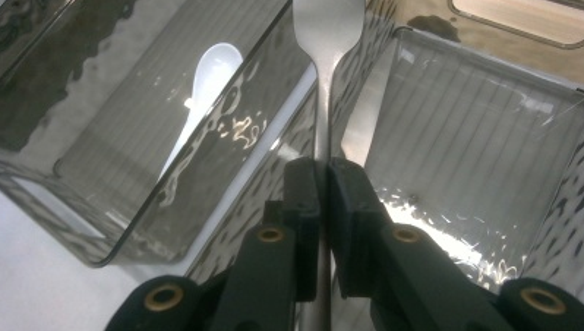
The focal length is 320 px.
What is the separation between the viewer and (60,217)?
186 millimetres

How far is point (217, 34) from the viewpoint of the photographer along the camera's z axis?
0.29 metres

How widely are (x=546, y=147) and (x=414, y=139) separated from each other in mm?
85

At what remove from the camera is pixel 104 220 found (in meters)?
0.25

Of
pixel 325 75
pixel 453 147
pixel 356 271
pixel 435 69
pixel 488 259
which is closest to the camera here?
pixel 356 271

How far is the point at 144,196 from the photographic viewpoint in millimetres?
250

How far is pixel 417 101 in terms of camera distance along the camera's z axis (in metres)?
0.24

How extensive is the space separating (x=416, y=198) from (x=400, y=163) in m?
0.03

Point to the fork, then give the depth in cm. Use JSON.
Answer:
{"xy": [327, 30], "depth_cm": 12.0}

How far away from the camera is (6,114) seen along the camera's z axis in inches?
8.79

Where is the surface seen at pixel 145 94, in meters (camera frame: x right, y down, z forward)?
(-0.130, -0.063, 0.280)

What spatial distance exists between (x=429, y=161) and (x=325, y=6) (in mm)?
143

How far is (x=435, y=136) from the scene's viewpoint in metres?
0.23

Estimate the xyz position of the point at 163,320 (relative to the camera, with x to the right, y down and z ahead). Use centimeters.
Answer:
(-2.1, 2.5, 5.1)

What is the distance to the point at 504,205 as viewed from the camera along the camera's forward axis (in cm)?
20.6

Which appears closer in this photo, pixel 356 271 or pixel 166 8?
pixel 356 271

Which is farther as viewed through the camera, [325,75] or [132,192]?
[132,192]

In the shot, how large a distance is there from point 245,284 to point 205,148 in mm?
143
